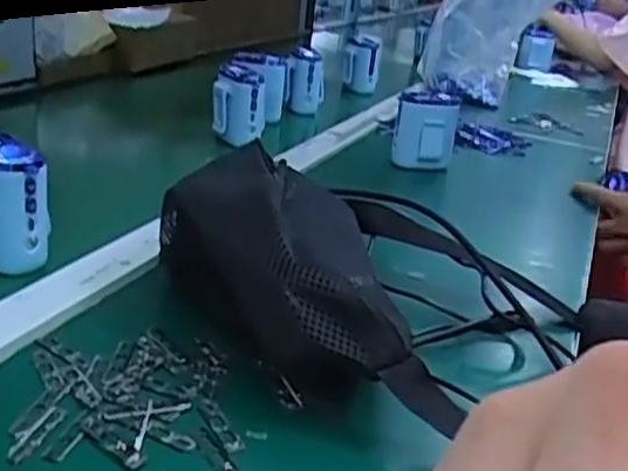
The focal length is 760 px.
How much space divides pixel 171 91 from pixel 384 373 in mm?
985

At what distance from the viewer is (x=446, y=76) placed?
4.351 ft

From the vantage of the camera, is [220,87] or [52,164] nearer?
[220,87]

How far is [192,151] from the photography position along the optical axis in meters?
1.325

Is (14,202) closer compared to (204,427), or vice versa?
(204,427)

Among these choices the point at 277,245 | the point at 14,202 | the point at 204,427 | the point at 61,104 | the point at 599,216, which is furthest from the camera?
the point at 61,104

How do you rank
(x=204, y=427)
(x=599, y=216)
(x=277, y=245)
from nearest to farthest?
1. (x=204, y=427)
2. (x=277, y=245)
3. (x=599, y=216)

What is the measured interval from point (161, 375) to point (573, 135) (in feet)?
2.872

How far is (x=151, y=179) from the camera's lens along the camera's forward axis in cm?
128.3

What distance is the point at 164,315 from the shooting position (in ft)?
1.644

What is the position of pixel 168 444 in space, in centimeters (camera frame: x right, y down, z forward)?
(-7.1, 10.1, 37.0)

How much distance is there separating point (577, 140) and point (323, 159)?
0.433 metres

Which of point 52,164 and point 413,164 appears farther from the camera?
point 52,164

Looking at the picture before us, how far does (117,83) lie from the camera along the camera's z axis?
1155 millimetres

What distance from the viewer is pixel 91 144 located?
119.9cm

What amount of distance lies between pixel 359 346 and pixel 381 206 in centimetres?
21.1

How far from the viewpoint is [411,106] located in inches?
32.98

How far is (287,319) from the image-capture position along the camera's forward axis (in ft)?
1.314

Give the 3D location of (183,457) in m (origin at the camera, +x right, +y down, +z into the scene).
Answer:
(-0.062, 0.106, 0.364)

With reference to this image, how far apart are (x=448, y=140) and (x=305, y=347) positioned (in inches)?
20.78

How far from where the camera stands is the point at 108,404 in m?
0.394

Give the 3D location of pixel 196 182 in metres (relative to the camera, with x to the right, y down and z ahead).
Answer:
(-0.078, -0.036, 0.509)

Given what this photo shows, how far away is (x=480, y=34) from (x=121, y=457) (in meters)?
1.042
